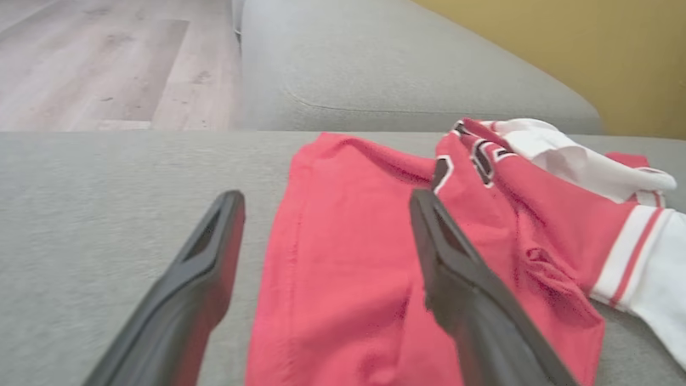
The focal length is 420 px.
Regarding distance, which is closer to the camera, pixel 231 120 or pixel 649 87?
pixel 649 87

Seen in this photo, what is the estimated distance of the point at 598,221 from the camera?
9.92 inches

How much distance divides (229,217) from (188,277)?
20 mm

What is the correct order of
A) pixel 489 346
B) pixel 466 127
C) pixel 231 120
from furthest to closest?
pixel 231 120, pixel 466 127, pixel 489 346

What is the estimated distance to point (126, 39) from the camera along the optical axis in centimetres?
171.1

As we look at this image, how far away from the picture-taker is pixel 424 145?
0.40m

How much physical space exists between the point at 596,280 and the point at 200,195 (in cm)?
23.8

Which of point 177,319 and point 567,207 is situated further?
point 567,207

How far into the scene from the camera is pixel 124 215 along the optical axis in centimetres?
24.4

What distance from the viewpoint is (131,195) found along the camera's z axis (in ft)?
0.86

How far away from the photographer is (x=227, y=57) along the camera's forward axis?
1.71 metres

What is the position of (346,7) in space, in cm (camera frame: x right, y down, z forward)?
(0.9, -44.3, 96.4)

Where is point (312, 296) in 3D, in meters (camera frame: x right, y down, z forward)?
(-0.015, 0.050, 0.205)

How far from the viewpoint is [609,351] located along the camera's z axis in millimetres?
211

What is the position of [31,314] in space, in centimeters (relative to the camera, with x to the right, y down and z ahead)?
(-14.1, 5.5, 18.1)

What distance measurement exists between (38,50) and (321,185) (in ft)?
5.72

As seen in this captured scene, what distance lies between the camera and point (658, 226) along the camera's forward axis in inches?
9.76

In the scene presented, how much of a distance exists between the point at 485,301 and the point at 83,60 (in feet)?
5.78

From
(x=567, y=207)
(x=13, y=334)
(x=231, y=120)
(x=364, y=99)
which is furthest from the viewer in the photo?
(x=231, y=120)

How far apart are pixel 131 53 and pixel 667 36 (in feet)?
5.49

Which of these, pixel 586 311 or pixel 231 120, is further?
pixel 231 120

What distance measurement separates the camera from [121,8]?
2140mm

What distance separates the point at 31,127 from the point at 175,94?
16.58 inches
